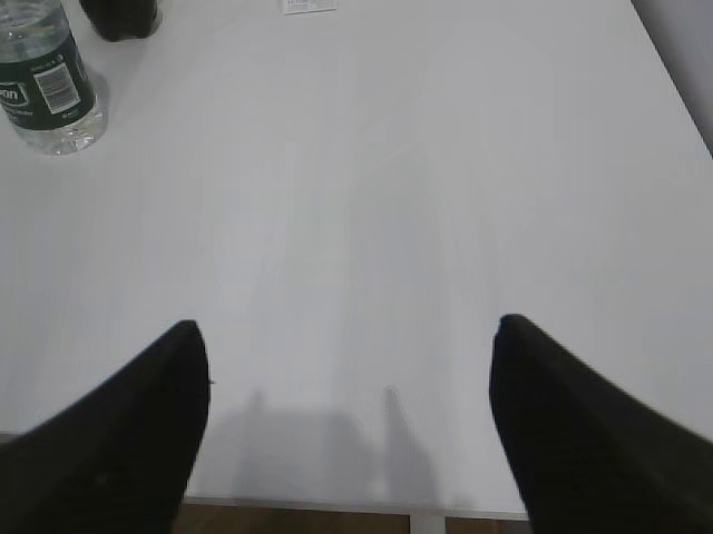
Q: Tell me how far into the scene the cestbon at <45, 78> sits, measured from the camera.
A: 12.6 in.
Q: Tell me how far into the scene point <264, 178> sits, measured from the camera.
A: 14.3 in.
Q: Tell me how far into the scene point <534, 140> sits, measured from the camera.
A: 15.4 in.
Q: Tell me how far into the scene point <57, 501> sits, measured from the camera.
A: 2.4 in.
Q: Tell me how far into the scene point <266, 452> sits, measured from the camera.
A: 10.3 in.
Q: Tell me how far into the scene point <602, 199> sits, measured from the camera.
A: 14.3 in.
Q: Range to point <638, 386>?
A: 11.4 in.
